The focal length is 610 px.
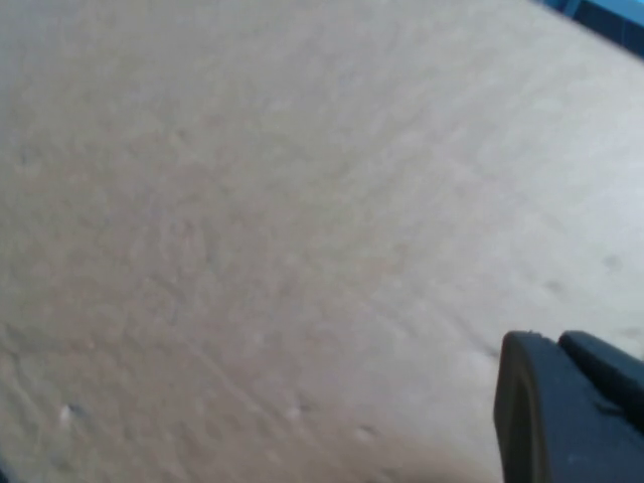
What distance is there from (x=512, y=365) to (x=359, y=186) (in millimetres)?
168

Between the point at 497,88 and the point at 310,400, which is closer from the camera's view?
the point at 310,400

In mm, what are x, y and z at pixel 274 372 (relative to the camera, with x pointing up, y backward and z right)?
(-40, -196, -13)

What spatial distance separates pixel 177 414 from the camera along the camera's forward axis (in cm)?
18.1

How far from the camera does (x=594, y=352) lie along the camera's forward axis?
105mm

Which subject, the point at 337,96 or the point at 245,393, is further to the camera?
the point at 337,96

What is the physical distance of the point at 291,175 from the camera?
0.27 metres

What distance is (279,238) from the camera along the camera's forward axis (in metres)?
0.24

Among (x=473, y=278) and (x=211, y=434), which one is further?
(x=473, y=278)

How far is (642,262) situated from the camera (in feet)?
0.86

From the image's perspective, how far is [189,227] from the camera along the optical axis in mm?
232

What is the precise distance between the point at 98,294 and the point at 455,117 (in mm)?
202

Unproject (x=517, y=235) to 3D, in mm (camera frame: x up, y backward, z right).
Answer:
(6, -265, 87)

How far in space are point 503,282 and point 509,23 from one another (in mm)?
213

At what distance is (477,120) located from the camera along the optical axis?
318mm

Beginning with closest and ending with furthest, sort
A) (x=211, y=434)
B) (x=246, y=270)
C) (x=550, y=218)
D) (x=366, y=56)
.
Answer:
(x=211, y=434) → (x=246, y=270) → (x=550, y=218) → (x=366, y=56)

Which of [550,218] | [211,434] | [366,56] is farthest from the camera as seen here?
[366,56]

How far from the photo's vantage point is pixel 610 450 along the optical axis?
7.7cm

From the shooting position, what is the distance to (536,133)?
31.9 centimetres

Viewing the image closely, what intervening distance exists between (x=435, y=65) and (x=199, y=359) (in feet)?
0.75

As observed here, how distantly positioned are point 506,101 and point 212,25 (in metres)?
0.16

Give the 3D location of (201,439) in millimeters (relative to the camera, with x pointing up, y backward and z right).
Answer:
(-55, -178, -33)

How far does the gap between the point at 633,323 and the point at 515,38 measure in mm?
208
